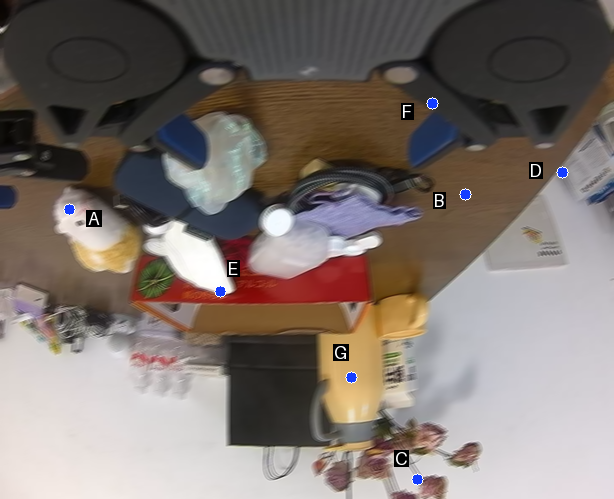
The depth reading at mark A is 241 millimeters.
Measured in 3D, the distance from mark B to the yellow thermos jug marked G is 427 millimeters.
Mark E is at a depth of 374 millimeters.
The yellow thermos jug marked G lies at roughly 580 millimeters from the camera.
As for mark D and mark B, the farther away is mark D.
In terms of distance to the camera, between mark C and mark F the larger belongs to mark C.
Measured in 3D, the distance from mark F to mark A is 314 millimeters.
